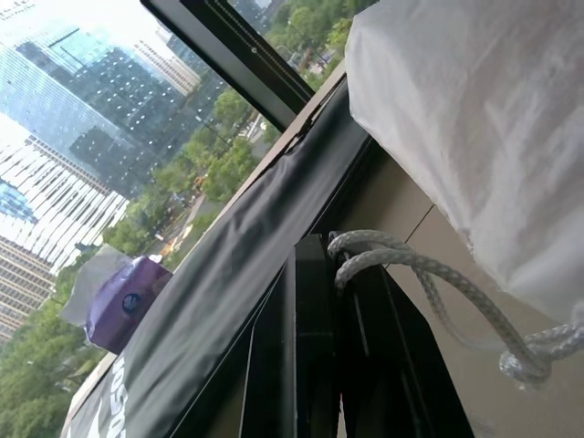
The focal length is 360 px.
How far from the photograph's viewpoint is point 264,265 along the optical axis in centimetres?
26.6

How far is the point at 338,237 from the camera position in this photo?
85 mm

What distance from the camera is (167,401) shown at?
22.8 cm

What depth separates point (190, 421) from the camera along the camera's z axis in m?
0.219

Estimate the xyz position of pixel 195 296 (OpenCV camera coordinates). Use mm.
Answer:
(-80, 65, 306)

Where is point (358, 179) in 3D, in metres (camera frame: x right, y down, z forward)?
(0.052, -0.032, 0.274)

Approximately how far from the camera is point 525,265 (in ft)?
0.346

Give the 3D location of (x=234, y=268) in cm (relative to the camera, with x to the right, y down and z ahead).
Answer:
(-4.5, 3.9, 29.2)

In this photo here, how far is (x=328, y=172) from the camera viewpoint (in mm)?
292

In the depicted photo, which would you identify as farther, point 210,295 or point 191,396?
point 210,295

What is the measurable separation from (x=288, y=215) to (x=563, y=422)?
0.697ft

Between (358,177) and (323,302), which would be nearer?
(323,302)

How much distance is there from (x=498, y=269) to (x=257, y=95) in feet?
2.642

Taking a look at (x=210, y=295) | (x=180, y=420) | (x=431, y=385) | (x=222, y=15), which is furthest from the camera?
(x=222, y=15)

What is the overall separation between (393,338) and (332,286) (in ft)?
0.049

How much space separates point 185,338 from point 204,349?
33 millimetres

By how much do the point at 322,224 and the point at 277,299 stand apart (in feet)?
0.634

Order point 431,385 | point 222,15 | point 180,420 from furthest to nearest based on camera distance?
point 222,15
point 180,420
point 431,385

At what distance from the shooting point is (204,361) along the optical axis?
0.235 metres

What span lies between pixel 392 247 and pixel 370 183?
0.208 meters

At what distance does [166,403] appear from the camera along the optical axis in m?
0.227

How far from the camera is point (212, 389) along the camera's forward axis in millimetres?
225

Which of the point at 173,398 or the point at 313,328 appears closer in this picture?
the point at 313,328
